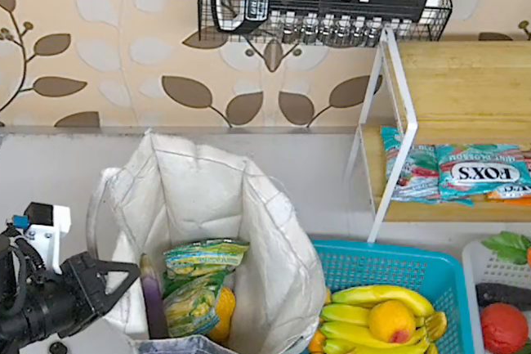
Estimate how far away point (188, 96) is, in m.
1.202
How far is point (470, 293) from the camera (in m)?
0.884
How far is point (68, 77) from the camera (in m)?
1.164
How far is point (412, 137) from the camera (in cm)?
75.5
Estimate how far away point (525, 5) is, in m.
1.045
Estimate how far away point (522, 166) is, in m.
0.894
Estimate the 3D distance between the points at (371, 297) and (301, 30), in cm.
41.7
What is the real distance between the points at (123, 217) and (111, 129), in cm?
49.7
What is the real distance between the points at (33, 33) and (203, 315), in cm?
61.2
